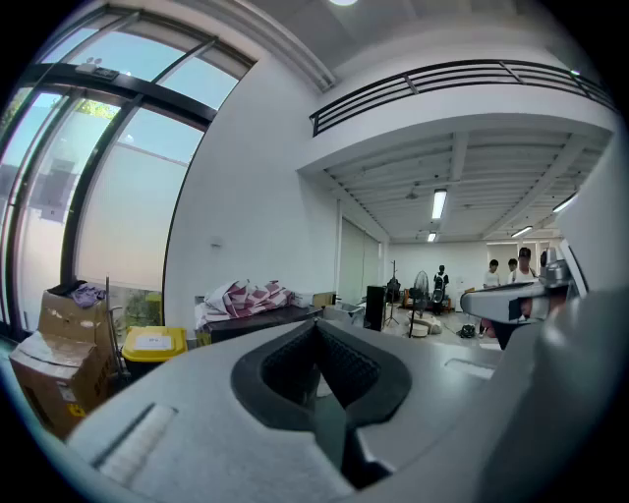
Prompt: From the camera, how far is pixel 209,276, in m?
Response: 1.055

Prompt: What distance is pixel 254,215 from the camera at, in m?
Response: 1.377

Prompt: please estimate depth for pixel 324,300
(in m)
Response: 2.184

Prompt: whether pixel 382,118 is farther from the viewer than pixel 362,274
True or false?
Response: False

